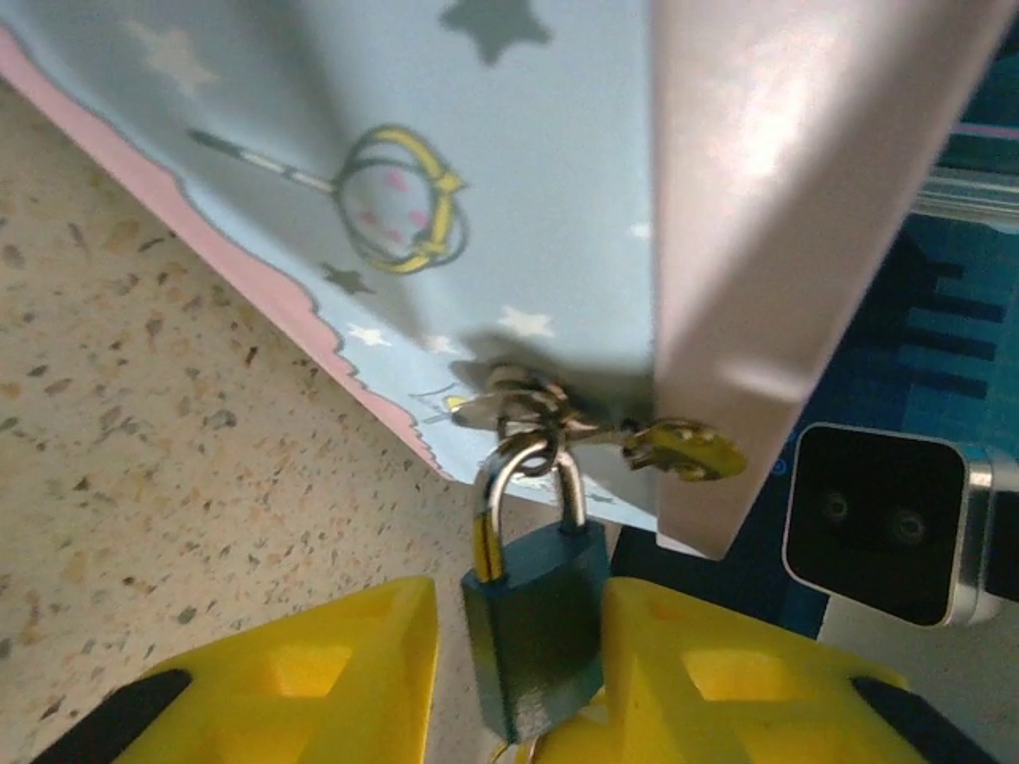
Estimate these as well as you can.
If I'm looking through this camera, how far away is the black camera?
~139 millimeters
